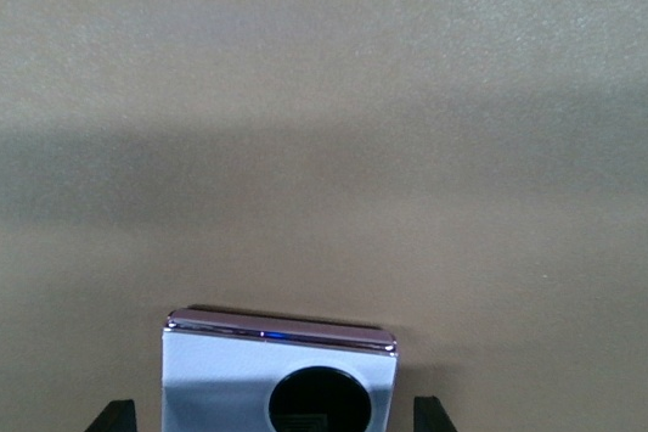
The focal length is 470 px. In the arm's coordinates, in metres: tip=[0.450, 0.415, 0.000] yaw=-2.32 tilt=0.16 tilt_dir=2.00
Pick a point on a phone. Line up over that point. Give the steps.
Phone: pixel (274, 419)
Where the gripper would land: (275, 407)
Offset right in the picture ≈ 0.002 m
Offset up in the picture ≈ 0.009 m (measured in the arm's xy plane; from this camera angle, the point appears below the landing spot)
Picture right, in the arm's axes = (cos(yaw), sin(yaw)) = (cos(-2.32), sin(-2.32)) = (-0.681, -0.732)
Picture up, in the arm's axes = (-sin(yaw), cos(yaw)) = (0.732, -0.681)
Move = offset right · picture right + offset up · picture up = 0.002 · (-0.681, -0.732) + 0.009 · (0.732, -0.681) = (0.005, -0.008) m
Goal = tip + move = (0.450, 0.415) + (0.005, -0.008) = (0.455, 0.407) m
Length of the move = √(0.005² + (-0.008)²) = 0.009 m
Lined up to begin with (within 0.02 m)? 0.009 < 0.02, so yes
